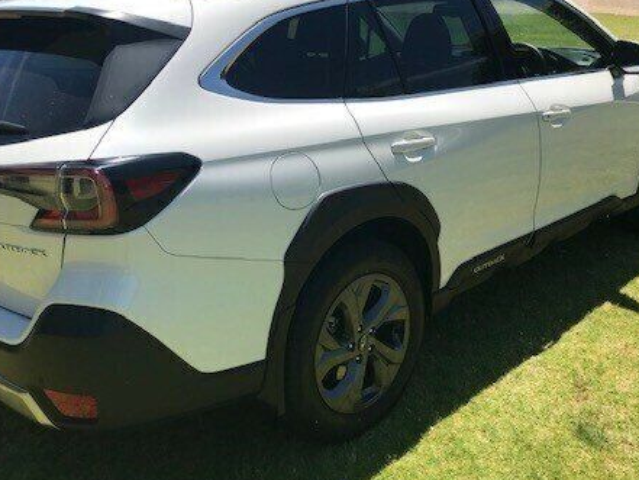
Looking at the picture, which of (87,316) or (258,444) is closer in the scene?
(87,316)

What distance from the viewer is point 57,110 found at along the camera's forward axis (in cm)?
219

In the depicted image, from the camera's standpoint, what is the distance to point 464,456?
2838 mm

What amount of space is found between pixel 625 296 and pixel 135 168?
9.88 feet

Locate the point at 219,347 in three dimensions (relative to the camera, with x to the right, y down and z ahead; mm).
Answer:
(-315, 337, 2303)

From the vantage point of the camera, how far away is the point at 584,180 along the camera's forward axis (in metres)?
3.79

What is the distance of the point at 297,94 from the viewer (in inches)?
98.5

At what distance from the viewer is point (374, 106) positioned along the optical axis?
2695 millimetres

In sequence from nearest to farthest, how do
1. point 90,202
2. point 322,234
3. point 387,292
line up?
1. point 90,202
2. point 322,234
3. point 387,292

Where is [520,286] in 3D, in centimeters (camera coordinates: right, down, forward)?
(116, 27, 422)

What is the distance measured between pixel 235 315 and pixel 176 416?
1.22 ft

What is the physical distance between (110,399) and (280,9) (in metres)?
1.42

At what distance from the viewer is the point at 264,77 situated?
245cm

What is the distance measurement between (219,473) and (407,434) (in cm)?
76

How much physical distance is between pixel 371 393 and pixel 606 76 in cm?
220

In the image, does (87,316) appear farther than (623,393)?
No

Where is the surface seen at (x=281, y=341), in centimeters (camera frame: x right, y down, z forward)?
(-13, 34, 247)

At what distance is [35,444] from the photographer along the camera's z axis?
2967 mm

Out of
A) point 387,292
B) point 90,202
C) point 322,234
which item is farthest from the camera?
point 387,292

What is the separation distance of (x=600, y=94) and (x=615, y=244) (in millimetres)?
1323

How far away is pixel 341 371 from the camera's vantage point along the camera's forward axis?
112 inches

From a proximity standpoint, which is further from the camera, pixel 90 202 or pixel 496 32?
pixel 496 32

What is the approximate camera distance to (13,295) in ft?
7.38
